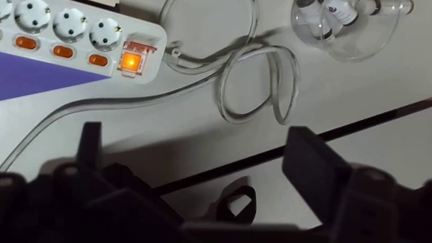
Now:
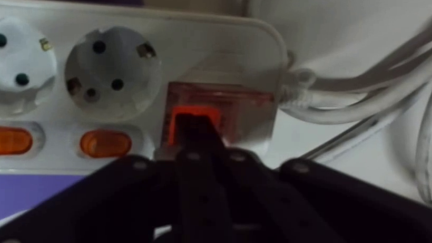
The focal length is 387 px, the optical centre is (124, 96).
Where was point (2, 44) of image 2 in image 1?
[67, 17]
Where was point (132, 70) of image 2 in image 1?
[111, 36]
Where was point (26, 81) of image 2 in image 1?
[72, 32]
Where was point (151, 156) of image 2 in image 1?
[113, 69]
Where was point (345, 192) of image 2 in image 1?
on the gripper
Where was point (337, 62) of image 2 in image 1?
[194, 50]
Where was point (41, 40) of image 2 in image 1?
[82, 18]
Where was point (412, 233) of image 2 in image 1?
on the gripper
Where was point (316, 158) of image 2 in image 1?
[181, 90]
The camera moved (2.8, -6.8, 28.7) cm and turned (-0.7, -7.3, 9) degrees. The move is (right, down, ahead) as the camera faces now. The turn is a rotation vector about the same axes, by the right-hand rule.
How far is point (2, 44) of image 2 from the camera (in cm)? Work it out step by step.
Same point in image 1: (67, 17)
Lens distortion: small
Without the rotation = (67, 17) rotated by (0.7, 7.3, -9) degrees = (105, 19)
Disparity in x = 105 - 2 = 103 px
Pixels from centre = 105 - 124 = -19 px
Depth = (focal length * move right - pixels from centre * move ahead) / disparity = (387 * 2.8 - (-19) * 28.7) / 103 = (1083.6 - (-545.3)) / 103 = 1628.9 / 103 = 15.8 cm
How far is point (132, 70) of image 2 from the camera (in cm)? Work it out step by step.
Same point in image 1: (111, 36)
Lens distortion: small
Without the rotation = (111, 36) rotated by (0.7, 7.3, -9) degrees = (151, 30)
Disparity in y = 30 - 70 = -40 px
Pixels from centre = 30 - 96 = -66 px
Depth = (focal length * move down - pixels from centre * move ahead) / disparity = (387 * (-6.8) - (-66) * 28.7) / (-40) = (-2631.6 - (-1894.2)) / (-40) = -737.4 / (-40) = 18.4 cm
